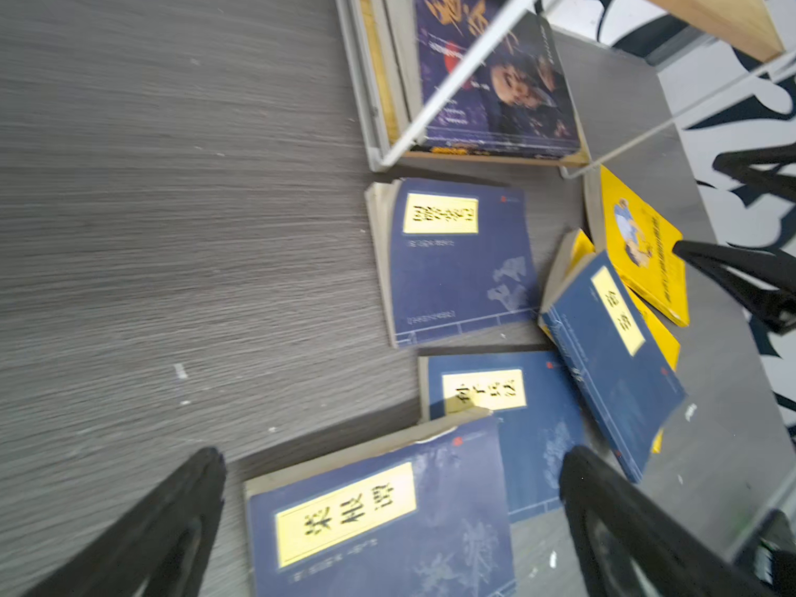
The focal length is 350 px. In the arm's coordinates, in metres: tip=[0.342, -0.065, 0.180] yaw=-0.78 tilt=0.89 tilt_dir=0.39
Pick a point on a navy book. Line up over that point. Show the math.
Navy book: pixel (381, 517)
Going straight down, the gripper lands at: (277, 428)
Gap right in the image ≈ 0.068 m
Gap up in the image ≈ -0.052 m
Image right, in the arm's axes = (cos(yaw), sin(yaw)) = (cos(-0.78), sin(-0.78)) = (0.711, -0.703)
Image up, in the arm's axes = (-sin(yaw), cos(yaw)) = (0.703, 0.711)
Move = gap right * image right + gap up * image up = 0.068 * (0.711, -0.703) + (-0.052) * (0.703, 0.711) = (0.012, -0.085) m
New position = tip + move = (0.342, -0.065) + (0.012, -0.085) = (0.354, -0.150) m
Length of the move = sqrt(0.012^2 + (-0.085)^2) = 0.086 m
Lined up before moving (within 0.02 m)? 0.086 >= 0.02, so no
